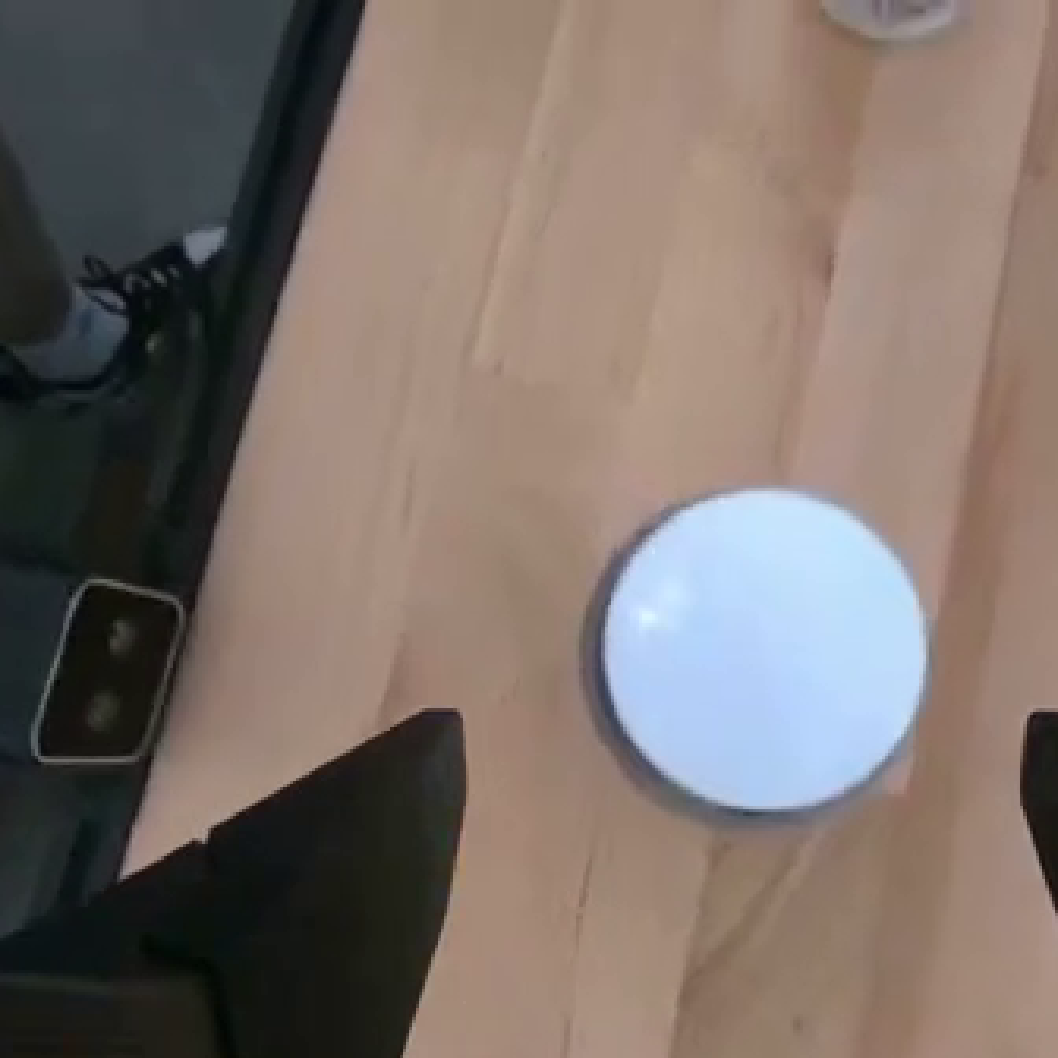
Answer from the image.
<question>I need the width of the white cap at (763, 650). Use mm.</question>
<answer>49</answer>
